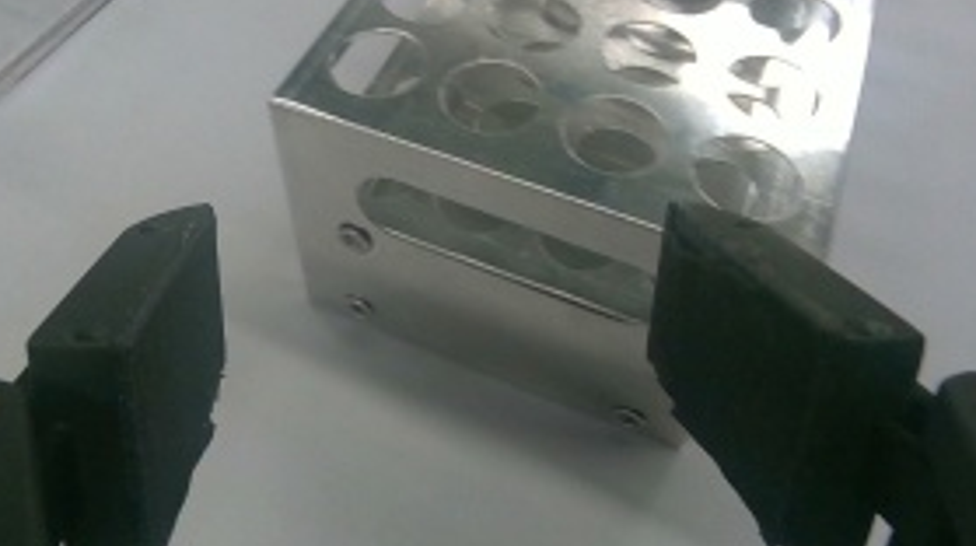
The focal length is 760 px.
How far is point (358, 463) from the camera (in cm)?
18.1
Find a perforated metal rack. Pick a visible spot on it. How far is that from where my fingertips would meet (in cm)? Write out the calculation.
Where the fingertips would meet: at (444, 310), depth ≈ 11.2 cm
Perforated metal rack: at (585, 71), depth ≈ 14.7 cm
Forward = object depth - fingertip depth = 14.7 - 11.2 = 3.5 cm
Right of the fingertips ≈ 3.0 cm
Down from the fingertips ≈ -4.4 cm
Straight-line distance = √(forward² + right² + down²) = √(3.5² + 3.0² + (-4.4)²) = 6.4 cm
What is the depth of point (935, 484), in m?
0.065
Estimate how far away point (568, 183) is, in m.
0.132
